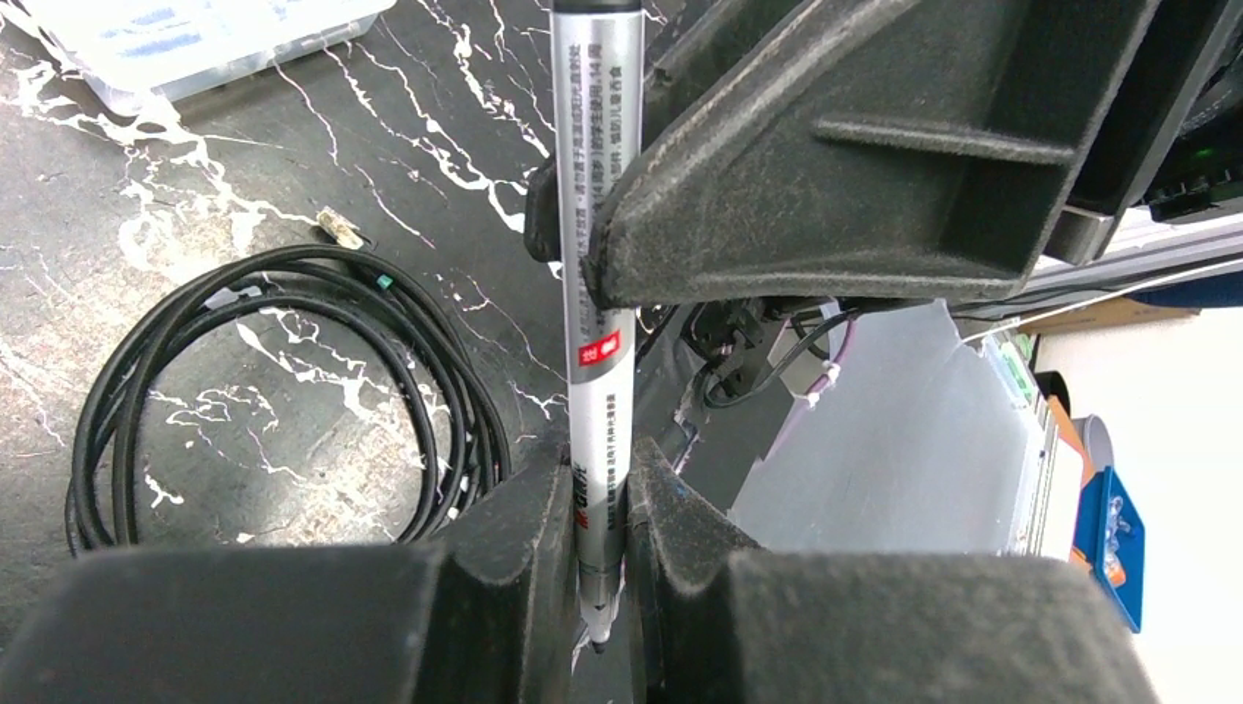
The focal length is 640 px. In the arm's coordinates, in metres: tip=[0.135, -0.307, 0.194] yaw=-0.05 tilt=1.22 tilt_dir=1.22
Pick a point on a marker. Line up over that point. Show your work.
Marker: pixel (597, 138)
Going straight down, the gripper lands at: (353, 470)
Offset right in the image ≈ -0.051 m (as if seen from straight overhead; perspective puts the point's pixel right of the landing spot)
Offset up in the image ≈ 0.025 m
Image right, in the arm's axes = (cos(yaw), sin(yaw)) = (cos(-0.05), sin(-0.05)) = (0.999, -0.050)
Image up, in the arm's axes = (-sin(yaw), cos(yaw)) = (0.050, 0.999)
Move = offset right · image right + offset up · image up = -0.051 · (0.999, -0.050) + 0.025 · (0.050, 0.999) = (-0.050, 0.028) m
New position = tip + move = (0.135, -0.307) + (-0.050, 0.028) = (0.085, -0.279) m
Distance to move = √((-0.050)² + 0.028²) = 0.057 m
Lined up already (within 0.02 m)? 0.057 ≥ 0.02, so no
